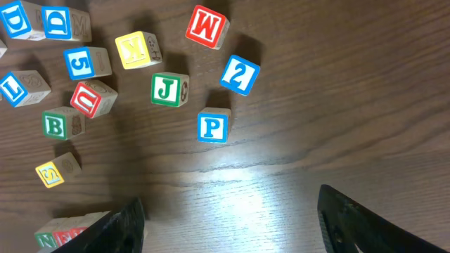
Reading this photo right to left, which comes first, the yellow-faced cube seen at (138, 48) or the yellow block seen at (47, 171)? The yellow-faced cube.
Which way, left or right, would the yellow block seen at (47, 171) travel in the picture if someone kicked it straight at the yellow-faced cube seen at (138, 48)? Right.
